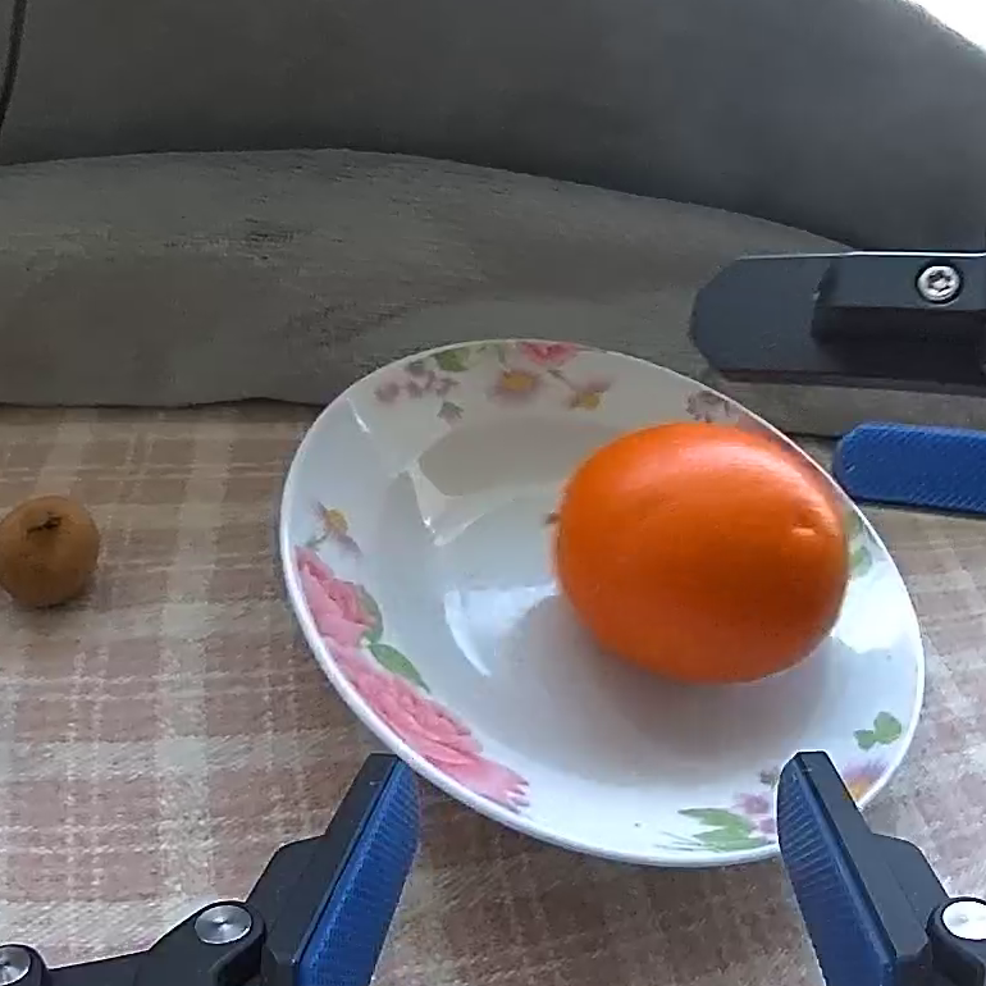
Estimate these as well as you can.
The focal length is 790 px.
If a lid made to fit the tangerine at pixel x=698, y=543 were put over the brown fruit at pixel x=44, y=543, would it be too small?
no
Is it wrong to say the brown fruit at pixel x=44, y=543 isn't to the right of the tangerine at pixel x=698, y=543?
no
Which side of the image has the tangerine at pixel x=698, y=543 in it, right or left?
right
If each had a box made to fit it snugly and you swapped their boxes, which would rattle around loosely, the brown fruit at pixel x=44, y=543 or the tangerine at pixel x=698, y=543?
the brown fruit
